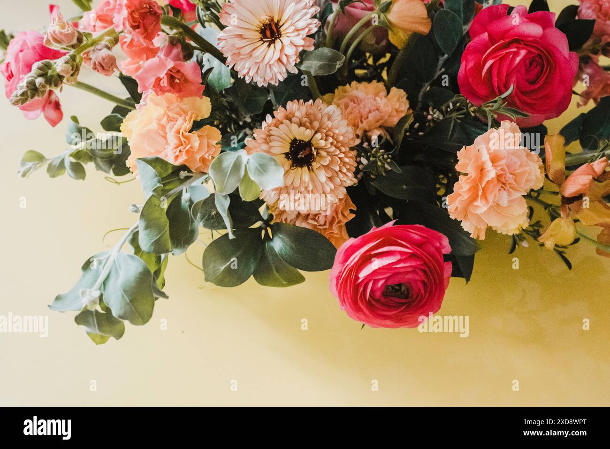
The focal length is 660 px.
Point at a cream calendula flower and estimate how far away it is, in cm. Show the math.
Location: (308, 149)
Endpoints: (268, 115), (351, 185)
Size in the image = √((351 − 268)² + (185 − 115)²) = 109 px
Actual size ≈ 6.0 cm
Distance from the camera = focal length × actual size ÷ size in the image = 660 × 6.0 ÷ 109 = 36.3 cm
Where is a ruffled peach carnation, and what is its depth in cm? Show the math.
Location: (494, 182)
Endpoints: (476, 238), (514, 123)
Size in the image = √((514 − 476)² + (238 − 123)²) = 121 px
Actual size ≈ 6.4 cm
Distance from the camera = focal length × actual size ÷ size in the image = 660 × 6.4 ÷ 121 = 34.9 cm
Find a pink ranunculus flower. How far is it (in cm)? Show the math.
Location: (392, 275)
Endpoints: (332, 292), (449, 251)
Size in the image = √((449 − 332)² + (292 − 251)²) = 124 px
Actual size ≈ 6.9 cm
Distance from the camera = focal length × actual size ÷ size in the image = 660 × 6.9 ÷ 124 = 36.7 cm
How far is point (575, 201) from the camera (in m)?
0.372
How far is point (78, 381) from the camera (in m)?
0.497
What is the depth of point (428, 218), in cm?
40.2
